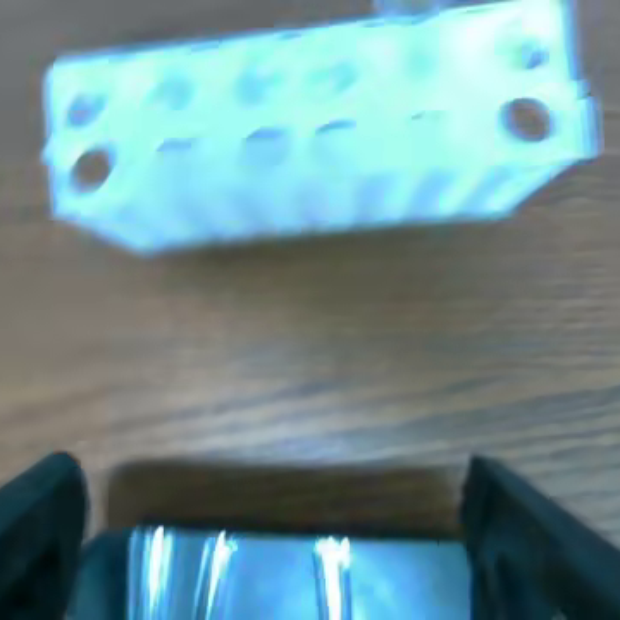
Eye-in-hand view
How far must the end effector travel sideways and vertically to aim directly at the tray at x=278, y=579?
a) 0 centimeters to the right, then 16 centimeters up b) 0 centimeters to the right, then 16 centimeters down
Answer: b)
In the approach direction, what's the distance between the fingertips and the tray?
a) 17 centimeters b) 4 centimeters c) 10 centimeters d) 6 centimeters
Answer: c)
